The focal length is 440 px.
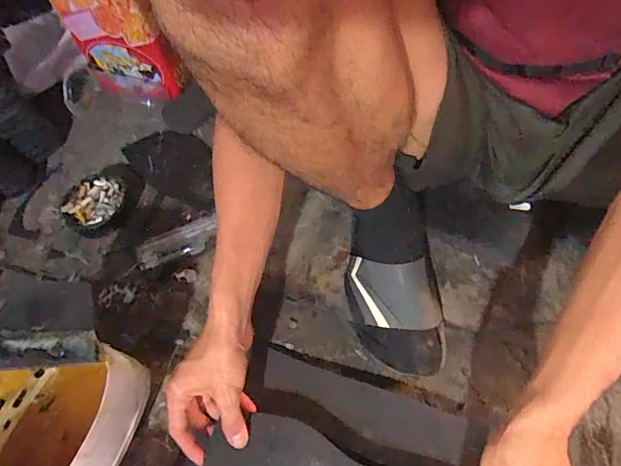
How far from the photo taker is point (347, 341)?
53.4 cm

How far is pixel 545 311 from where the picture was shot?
1.705 feet

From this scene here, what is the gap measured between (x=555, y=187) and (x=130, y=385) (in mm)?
485

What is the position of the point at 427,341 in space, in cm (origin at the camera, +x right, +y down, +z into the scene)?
(12.8, 11.9, 48.5)

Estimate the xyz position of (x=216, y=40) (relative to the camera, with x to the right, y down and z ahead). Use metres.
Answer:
(-0.036, -0.073, 0.168)

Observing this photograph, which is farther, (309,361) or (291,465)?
(309,361)

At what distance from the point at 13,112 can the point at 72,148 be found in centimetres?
11.0

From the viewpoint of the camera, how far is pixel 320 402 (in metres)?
0.50

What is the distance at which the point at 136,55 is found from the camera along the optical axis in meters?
0.74

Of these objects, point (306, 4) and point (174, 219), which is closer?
point (306, 4)

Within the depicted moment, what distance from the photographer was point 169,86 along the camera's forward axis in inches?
30.64

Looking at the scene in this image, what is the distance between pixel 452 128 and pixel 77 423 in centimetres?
50.6

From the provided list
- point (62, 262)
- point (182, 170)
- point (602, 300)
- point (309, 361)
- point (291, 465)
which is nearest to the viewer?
point (602, 300)

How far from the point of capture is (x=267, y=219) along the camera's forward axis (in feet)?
1.50

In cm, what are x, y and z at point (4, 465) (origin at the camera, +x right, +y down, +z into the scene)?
(-30.9, 23.5, 45.1)

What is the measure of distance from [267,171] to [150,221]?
296mm

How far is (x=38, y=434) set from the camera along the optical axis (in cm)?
47.5

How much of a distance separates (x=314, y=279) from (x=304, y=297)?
0.03 m

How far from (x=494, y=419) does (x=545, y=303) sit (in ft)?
0.50

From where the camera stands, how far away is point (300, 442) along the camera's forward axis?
1.488 ft

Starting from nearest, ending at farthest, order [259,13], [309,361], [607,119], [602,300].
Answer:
[259,13]
[602,300]
[607,119]
[309,361]

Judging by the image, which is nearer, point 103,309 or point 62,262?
point 103,309

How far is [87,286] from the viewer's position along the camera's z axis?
60.9 centimetres
